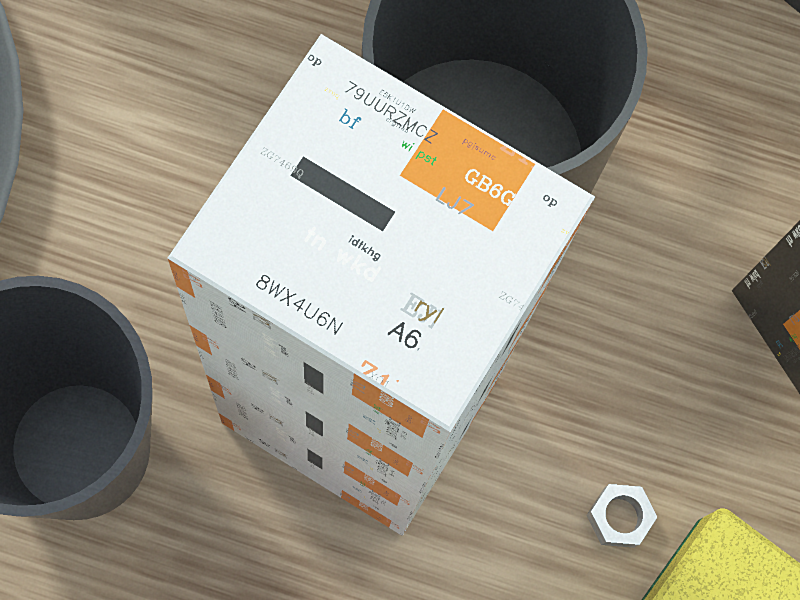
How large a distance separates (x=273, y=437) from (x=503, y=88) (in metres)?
0.159

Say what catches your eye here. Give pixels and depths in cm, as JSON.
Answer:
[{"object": "nut", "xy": [638, 504], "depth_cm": 54.3}]

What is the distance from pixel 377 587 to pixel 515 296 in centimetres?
21.3

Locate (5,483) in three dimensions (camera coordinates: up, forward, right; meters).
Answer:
(-0.058, 0.512, -0.124)

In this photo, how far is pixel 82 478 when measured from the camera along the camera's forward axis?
54.0cm

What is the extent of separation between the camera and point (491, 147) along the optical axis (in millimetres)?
361

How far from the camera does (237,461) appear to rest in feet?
1.798

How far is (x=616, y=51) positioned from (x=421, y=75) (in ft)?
0.322

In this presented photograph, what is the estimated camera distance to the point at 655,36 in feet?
1.950

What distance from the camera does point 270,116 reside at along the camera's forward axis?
0.361m

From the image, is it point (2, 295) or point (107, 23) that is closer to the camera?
point (2, 295)

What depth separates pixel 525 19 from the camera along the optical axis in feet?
1.785

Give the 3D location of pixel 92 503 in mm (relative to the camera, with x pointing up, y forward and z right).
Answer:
(-59, 470, -89)

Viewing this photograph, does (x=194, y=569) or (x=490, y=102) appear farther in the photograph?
(x=490, y=102)

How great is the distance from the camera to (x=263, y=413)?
475 millimetres

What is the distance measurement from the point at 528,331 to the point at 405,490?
0.127 metres

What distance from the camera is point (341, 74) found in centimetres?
36.4
